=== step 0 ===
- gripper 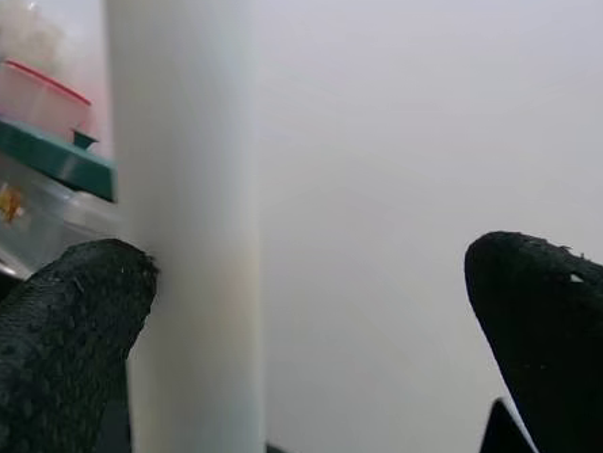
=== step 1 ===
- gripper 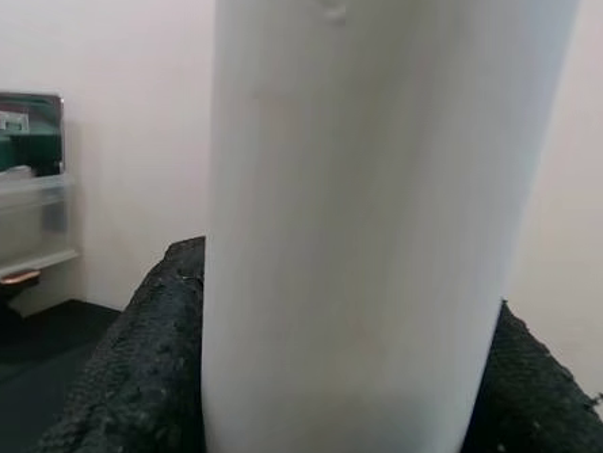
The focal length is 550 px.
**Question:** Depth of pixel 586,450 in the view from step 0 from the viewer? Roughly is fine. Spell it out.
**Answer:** seven centimetres

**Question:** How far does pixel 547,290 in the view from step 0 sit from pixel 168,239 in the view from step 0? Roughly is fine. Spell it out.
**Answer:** six centimetres

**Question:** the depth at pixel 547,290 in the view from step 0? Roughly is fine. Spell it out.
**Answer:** eight centimetres

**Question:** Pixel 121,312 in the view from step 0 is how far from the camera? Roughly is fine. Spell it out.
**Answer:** eight centimetres

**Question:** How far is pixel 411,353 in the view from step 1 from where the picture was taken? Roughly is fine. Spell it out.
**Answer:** six centimetres

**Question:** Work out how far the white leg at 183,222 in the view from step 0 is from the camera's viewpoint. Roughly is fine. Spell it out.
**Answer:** ten centimetres

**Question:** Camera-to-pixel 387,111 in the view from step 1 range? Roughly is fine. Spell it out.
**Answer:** six centimetres

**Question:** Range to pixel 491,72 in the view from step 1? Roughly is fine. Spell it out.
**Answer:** six centimetres

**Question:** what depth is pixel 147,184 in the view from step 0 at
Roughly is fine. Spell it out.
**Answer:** ten centimetres

